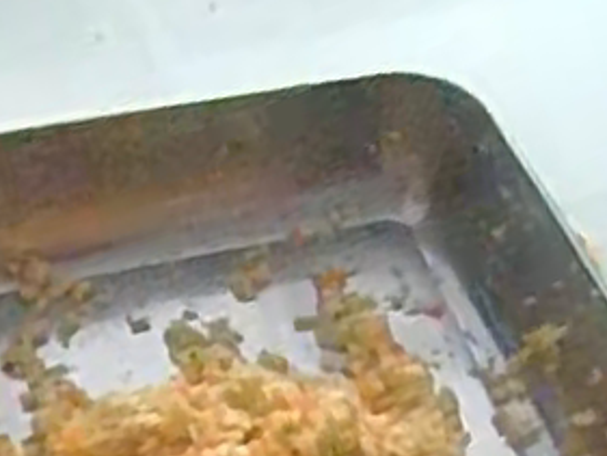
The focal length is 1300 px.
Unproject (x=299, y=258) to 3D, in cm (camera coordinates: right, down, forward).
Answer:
(-0.1, 1.0, 42.0)

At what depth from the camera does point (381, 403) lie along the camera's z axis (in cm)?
37.3

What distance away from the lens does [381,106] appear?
429 millimetres

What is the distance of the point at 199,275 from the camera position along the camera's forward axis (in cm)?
41.8

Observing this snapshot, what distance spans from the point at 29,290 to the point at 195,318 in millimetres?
52

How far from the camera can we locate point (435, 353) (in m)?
0.404

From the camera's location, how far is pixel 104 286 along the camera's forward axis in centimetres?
40.6

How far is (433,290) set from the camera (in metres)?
0.419

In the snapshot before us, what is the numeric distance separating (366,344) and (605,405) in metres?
0.074

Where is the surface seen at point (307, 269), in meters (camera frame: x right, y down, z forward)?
(0.001, 0.013, 0.418)

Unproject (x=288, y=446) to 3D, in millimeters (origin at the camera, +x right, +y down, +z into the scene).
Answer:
(-4, 55, 323)

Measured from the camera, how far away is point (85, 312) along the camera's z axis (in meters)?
0.400

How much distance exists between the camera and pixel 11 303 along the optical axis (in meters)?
0.407

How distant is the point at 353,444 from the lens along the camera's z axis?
329 mm

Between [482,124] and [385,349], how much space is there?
0.253 ft
